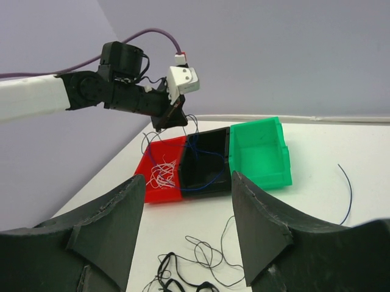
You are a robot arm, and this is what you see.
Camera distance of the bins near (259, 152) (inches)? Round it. 24 inches
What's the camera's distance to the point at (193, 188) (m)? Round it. 0.54 meters
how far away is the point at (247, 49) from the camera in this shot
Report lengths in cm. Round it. 66 centimeters
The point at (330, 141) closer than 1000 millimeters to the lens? yes
